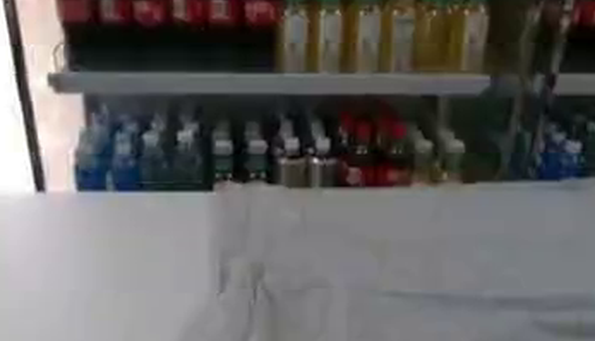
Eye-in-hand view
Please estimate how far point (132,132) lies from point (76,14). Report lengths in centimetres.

approximately 28.1 cm

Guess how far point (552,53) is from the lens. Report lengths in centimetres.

approximately 105.8 cm

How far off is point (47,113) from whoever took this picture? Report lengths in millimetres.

approximately 1546 mm

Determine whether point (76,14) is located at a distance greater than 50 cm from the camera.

yes

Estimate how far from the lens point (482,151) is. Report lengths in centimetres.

approximately 126.0 cm

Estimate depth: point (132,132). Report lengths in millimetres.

approximately 1272 mm

